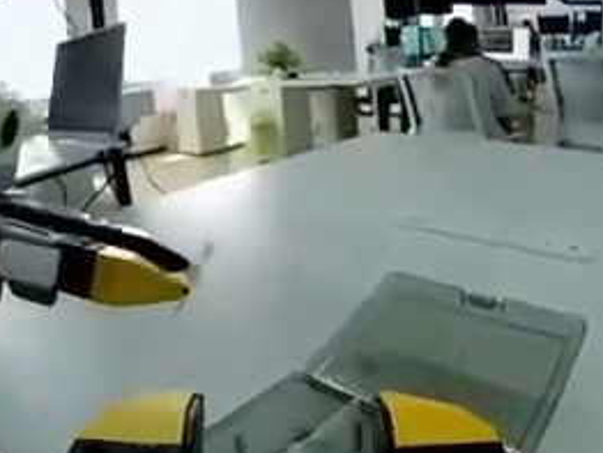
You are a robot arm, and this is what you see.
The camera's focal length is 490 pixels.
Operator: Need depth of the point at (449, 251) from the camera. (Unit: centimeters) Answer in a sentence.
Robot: The camera sees the point at (449, 251) at a depth of 59.4 cm.
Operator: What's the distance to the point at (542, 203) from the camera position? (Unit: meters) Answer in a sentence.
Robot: From where the picture was taken, the point at (542, 203) is about 0.724 m away.
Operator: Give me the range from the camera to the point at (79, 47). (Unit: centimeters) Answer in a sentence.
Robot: Seen from the camera, the point at (79, 47) lies at a depth of 96.2 cm.
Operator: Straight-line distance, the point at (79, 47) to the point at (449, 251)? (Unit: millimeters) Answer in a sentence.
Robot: The real-world distance between the point at (79, 47) and the point at (449, 251) is approximately 893 mm.
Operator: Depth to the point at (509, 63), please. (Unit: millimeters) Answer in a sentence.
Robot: The point at (509, 63) is at a depth of 2587 mm.
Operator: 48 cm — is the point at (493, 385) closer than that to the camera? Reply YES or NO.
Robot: YES
